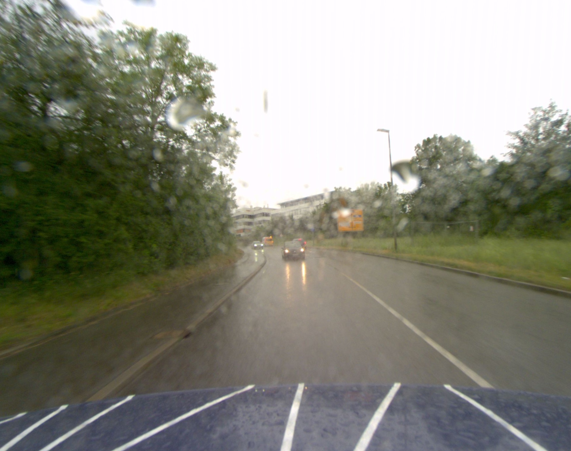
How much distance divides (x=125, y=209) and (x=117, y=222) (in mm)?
477

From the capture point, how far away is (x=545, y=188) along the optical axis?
66.7ft

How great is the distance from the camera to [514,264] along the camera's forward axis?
8.95m

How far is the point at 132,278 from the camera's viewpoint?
847 cm

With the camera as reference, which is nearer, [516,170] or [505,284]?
[505,284]

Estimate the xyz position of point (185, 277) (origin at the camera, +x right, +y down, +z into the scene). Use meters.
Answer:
(-4.07, 2.19, 11.93)

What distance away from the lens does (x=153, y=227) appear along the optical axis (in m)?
10.5

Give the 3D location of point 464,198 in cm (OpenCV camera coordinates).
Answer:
(2262, -328, 3457)

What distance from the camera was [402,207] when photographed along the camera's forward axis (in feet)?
161

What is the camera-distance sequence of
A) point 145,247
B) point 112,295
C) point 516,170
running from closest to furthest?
point 112,295 < point 145,247 < point 516,170

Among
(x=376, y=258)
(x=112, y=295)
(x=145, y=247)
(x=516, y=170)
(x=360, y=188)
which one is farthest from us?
(x=360, y=188)

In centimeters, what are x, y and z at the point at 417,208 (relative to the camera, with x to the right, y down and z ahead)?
(1875, -228, 3918)

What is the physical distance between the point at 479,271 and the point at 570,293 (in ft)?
11.7

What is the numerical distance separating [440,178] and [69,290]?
37.9 meters

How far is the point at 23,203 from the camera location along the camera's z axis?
7.47 m

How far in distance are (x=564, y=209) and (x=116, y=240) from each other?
27.1m

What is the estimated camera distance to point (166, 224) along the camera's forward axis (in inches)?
460

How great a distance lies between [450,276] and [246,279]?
7832 mm

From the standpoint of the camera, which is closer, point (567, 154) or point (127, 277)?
point (127, 277)

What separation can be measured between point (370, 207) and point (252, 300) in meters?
59.4

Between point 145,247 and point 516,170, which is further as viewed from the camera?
point 516,170

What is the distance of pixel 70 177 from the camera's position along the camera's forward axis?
870 centimetres

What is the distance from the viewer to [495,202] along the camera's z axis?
26.1m
